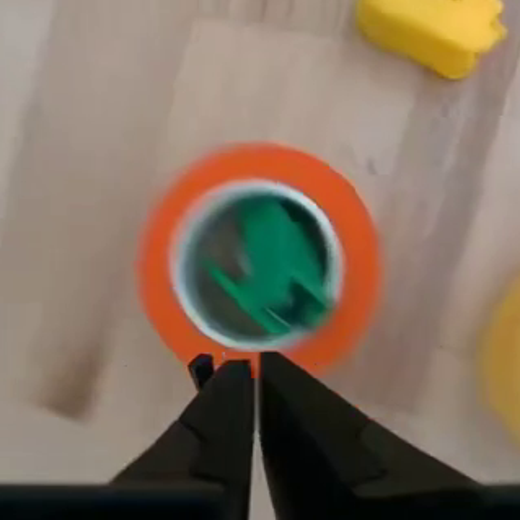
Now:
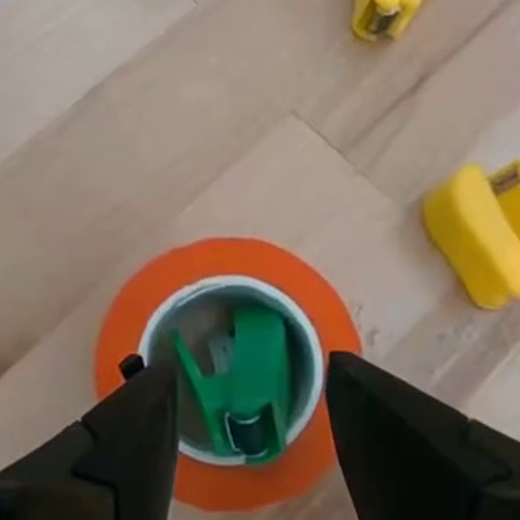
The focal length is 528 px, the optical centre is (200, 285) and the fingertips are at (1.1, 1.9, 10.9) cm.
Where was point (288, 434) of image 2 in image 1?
[331, 289]
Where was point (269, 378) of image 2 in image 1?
[284, 262]
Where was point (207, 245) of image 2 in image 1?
[189, 175]
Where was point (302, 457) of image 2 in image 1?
[352, 301]
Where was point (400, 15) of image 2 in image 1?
out of view
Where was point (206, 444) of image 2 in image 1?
[263, 334]
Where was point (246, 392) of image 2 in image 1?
[273, 282]
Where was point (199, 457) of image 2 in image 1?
[265, 345]
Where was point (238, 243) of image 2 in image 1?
[213, 159]
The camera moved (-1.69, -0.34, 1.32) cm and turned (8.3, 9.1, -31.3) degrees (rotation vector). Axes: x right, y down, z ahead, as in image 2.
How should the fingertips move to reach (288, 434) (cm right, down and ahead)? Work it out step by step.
Same point in image 1: (331, 289)
Lens distortion: small
With the camera's turn undone = (331, 289) rotated by (-8.3, -9.1, 31.3) degrees = (209, 407)
Shift in x = 209 - 288 = -79 px
Pixels from centre = 209 - 200 = 9 px
Depth = (focal length · move right - pixels from centre · move ahead) / shift = (528 · (-1.69) - 9 · 1.32) / (-79) = (-892.32 - 11.88) / (-79) = -904.2 / (-79) = 11.4 cm
Right of the camera = (x - centre x) · depth / focal length = (288 - 200) · 11.4 / 528 = 1.9 cm
Down from the camera = (y - centre y) · depth / focal length = (434 - 285) · 11.4 / 528 = 3.2 cm
From the fingertips = (right, down, depth) - fingertips = (1.9, 3.2, 11.4) - (1.1, 1.9, 10.9) = (0.8, 1.3, 0.5) cm
Would the fingertips close on that exact spot? maybe
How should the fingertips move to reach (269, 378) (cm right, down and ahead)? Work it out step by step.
Same point in image 1: (284, 262)
Lens distortion: small
With the camera's turn undone = (284, 262) rotated by (-8.3, -9.1, 31.3) degrees = (183, 359)
Shift in x = 183 - 269 = -86 px
Pixels from centre = 183 - 200 = -17 px
Depth = (focal length · move right - pixels from centre · move ahead) / shift = (528 · (-1.69) - (-17) · 1.32) / (-86) = (-892.32 - (-22.44)) / (-86) = -869.88 / (-86) = 10.1 cm
Right of the camera = (x - centre x) · depth / focal length = (269 - 200) · 10.1 / 528 = 1.3 cm
Down from the camera = (y - centre y) · depth / focal length = (378 - 285) · 10.1 / 528 = 1.8 cm
From the fingertips = (right, down, depth) - fingertips = (1.3, 1.8, 10.1) - (1.1, 1.9, 10.9) = (0.2, -0.1, -0.8) cm
Would the fingertips close on that exact spot? yes
